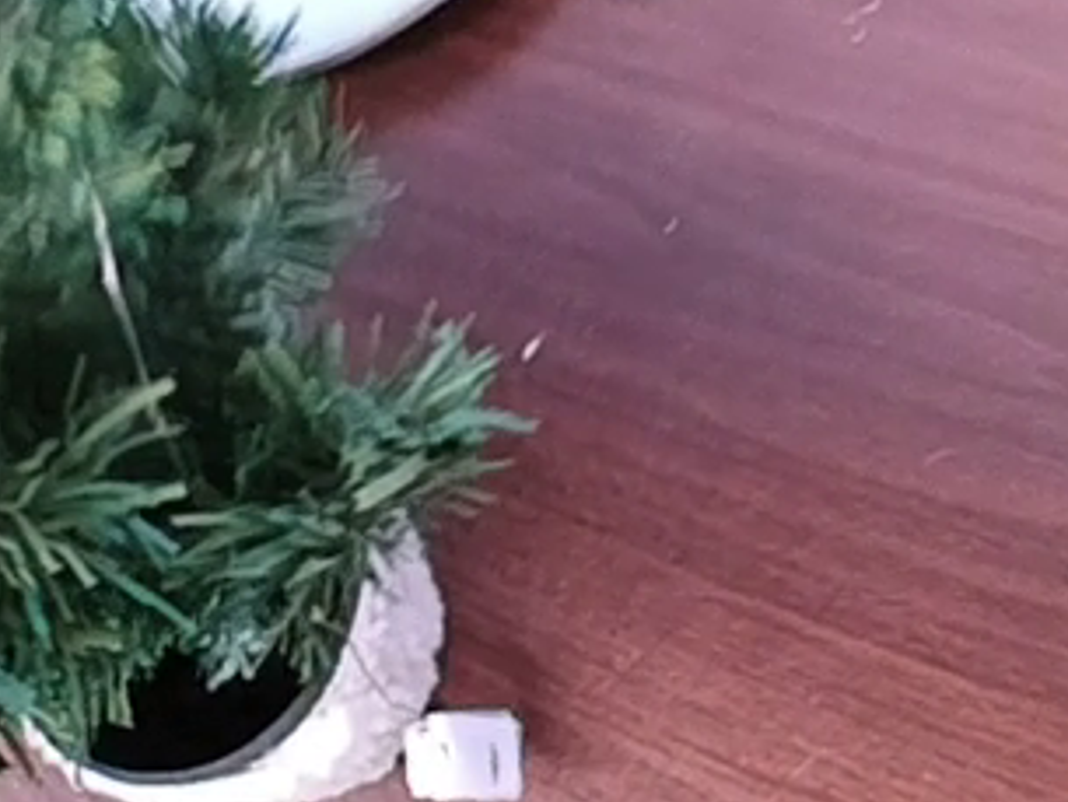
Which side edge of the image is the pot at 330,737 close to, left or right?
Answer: Left
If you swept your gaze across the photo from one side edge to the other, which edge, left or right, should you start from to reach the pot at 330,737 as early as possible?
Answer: Left
